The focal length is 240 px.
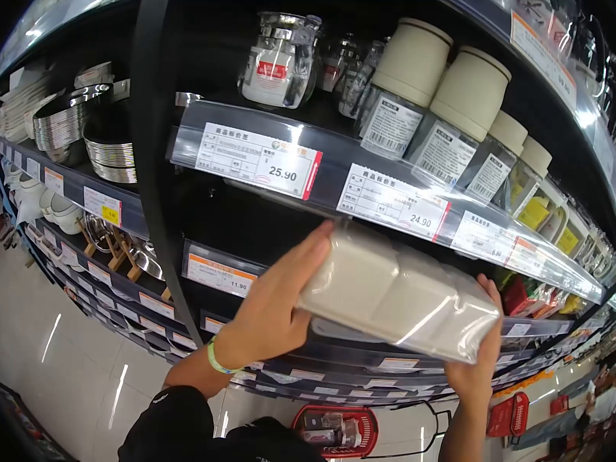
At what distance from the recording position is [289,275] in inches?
7.49

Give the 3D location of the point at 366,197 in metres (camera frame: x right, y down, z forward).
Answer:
(0.045, -0.025, 0.178)

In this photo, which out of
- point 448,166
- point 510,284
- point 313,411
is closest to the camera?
point 448,166

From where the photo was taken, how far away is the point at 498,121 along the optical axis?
0.139 m

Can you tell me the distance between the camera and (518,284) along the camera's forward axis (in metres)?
0.324

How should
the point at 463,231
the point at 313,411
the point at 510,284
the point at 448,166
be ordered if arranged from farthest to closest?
the point at 313,411 > the point at 510,284 > the point at 463,231 > the point at 448,166

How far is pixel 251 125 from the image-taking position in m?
0.161

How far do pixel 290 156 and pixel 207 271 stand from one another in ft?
0.642

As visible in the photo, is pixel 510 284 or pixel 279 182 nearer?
pixel 279 182

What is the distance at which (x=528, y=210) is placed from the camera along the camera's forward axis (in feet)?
0.662

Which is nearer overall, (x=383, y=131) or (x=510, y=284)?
(x=383, y=131)

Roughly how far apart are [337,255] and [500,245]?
0.179 meters

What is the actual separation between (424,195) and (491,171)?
0.077 m

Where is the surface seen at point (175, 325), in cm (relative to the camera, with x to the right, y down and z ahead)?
(-35.4, 25.1, 51.8)

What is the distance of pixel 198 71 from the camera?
0.286 meters

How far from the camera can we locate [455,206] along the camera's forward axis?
17.8 cm

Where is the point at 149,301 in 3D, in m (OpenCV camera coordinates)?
(-0.357, 0.160, 0.424)

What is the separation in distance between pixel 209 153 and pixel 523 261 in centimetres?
35.2

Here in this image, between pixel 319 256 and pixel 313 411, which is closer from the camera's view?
pixel 319 256

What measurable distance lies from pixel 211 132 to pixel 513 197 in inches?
13.12

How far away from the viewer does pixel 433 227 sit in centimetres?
18.4

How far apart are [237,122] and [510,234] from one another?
0.285 metres

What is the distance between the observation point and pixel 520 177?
0.720 feet
